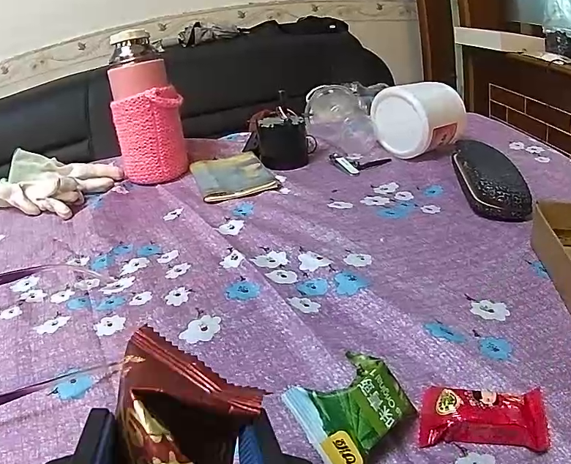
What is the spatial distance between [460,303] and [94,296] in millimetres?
266

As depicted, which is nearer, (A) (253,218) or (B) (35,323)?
(B) (35,323)

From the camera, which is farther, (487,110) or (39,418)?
(487,110)

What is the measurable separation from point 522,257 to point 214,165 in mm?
358

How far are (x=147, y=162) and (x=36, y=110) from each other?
103.6cm

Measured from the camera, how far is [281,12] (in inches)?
63.76

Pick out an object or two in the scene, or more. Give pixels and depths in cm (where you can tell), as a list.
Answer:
- white jar (415,118): 49.8 cm
- black cup (281,142): 52.3 cm
- green packet (353,426): 17.7 cm
- dark red foil snack packet (181,462): 9.3 cm
- black glasses case (492,181)
- pink bottle (147,118): 48.8 cm

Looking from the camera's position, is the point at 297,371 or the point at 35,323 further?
the point at 35,323

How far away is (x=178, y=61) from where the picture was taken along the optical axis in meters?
1.411

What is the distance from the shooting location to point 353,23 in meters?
1.723

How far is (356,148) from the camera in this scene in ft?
1.811

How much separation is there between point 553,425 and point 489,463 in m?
0.048

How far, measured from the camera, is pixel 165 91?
1.620 ft

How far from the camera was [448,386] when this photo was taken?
223 millimetres

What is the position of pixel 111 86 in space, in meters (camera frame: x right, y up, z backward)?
(-0.195, 0.178, -0.486)

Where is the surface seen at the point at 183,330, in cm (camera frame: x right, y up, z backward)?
(-6.4, -6.2, -27.3)

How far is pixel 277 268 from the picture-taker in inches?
12.83

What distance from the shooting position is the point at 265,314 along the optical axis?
0.927 ft
